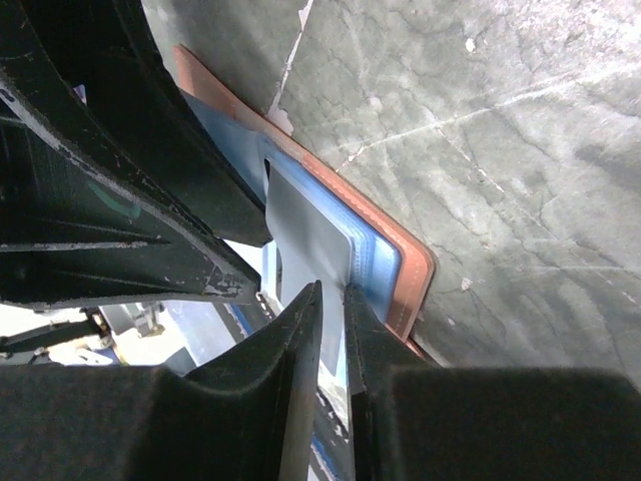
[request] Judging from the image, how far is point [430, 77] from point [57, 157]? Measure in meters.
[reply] 0.107 m
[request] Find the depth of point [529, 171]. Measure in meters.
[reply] 0.083 m
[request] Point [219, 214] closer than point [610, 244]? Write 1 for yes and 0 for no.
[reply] 0
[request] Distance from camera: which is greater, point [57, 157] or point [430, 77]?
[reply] point [57, 157]
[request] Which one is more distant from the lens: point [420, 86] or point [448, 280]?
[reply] point [448, 280]
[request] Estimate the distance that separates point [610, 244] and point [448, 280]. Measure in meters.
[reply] 0.047 m
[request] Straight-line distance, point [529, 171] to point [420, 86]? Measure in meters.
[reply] 0.031 m
